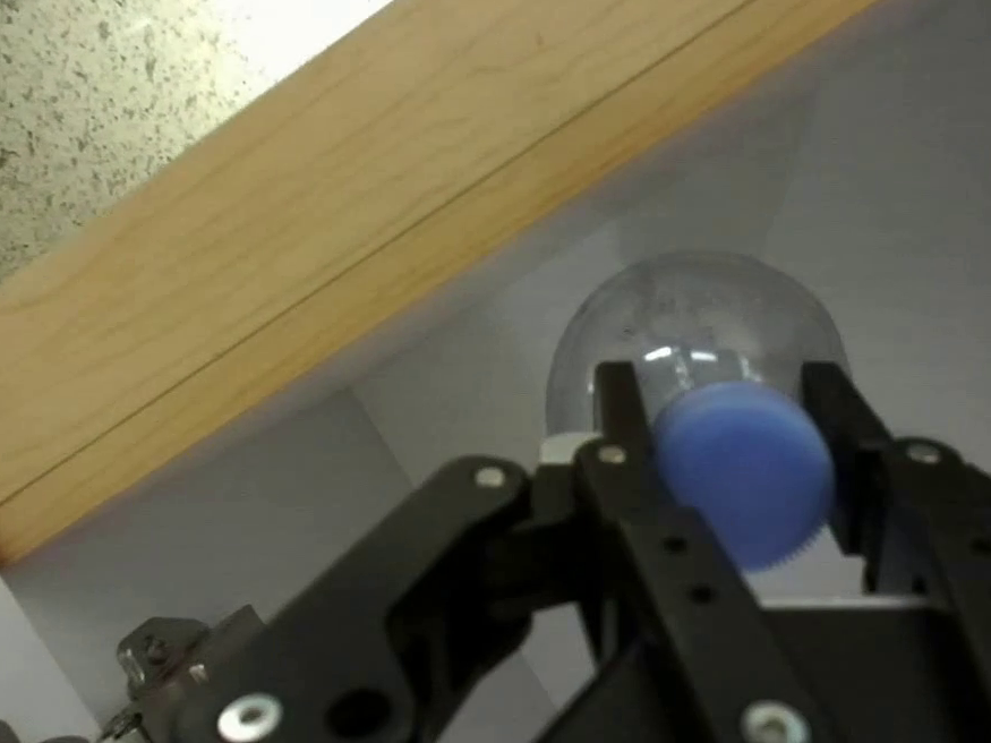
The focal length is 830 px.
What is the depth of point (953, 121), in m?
0.450
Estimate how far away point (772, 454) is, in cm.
14.1
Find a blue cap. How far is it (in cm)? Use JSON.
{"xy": [745, 467], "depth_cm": 14.1}
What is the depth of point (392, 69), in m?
0.211
